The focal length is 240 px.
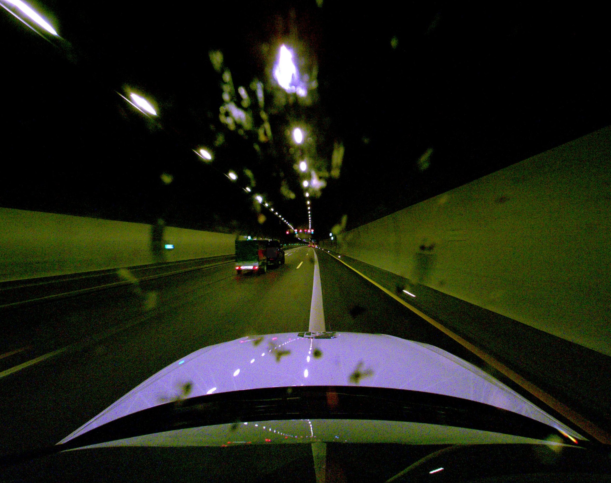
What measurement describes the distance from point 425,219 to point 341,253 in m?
26.3

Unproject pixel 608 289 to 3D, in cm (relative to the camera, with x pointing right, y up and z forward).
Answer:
(414, -65, 306)

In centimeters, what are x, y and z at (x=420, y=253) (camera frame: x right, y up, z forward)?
(449, -47, 902)

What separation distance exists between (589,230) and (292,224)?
73.7m

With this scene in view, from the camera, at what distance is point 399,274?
10737mm

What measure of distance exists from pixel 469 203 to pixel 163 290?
9456 mm

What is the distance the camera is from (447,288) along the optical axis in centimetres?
676

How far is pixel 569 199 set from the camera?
357 cm

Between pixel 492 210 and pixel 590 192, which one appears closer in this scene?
pixel 590 192

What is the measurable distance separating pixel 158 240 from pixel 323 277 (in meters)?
15.6

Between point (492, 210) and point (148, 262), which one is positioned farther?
point (148, 262)

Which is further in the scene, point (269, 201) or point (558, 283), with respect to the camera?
point (269, 201)

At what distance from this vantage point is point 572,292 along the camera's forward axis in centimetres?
350

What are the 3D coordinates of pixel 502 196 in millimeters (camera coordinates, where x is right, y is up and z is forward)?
(4159, 923, 4809)

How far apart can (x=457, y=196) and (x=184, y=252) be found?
23.0 metres

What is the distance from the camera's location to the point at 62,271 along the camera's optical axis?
12.1 metres

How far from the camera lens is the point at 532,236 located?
4235 millimetres

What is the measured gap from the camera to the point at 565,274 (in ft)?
12.0

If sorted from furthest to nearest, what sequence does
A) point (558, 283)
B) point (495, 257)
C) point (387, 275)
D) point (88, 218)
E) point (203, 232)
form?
point (203, 232) > point (88, 218) > point (387, 275) > point (495, 257) > point (558, 283)

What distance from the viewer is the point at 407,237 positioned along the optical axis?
10352 millimetres

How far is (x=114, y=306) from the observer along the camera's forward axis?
6.07 meters

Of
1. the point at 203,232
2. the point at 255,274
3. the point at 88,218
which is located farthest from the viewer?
the point at 203,232

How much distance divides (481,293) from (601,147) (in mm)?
3412
